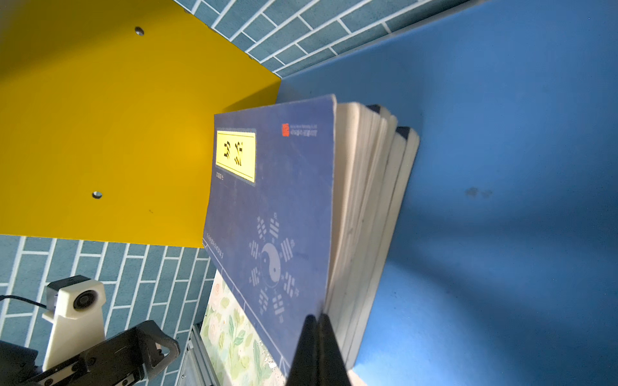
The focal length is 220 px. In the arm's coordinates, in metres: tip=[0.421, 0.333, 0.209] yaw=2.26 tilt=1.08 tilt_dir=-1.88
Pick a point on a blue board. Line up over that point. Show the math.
Blue board: pixel (501, 167)
Where the gripper would land: (349, 320)
Gap right in the image: about 0.074 m
Gap up in the image: about 0.060 m
Image right, in the arm's axes = (cos(yaw), sin(yaw)) = (cos(2.26), sin(2.26)) = (-0.636, 0.772)
Image up, in the arm's axes = (-sin(yaw), cos(yaw)) = (-0.772, -0.636)
Move = gap right * image right + gap up * image up = 0.074 * (-0.636, 0.772) + 0.060 * (-0.772, -0.636) = (-0.093, 0.019) m
Target = tip + move = (0.421, 0.333) + (-0.093, 0.019) = (0.328, 0.352) m
Length of the move = sqrt((-0.093)^2 + 0.019^2) = 0.095 m
Lined up already (within 0.02 m)? 0.095 >= 0.02, so no
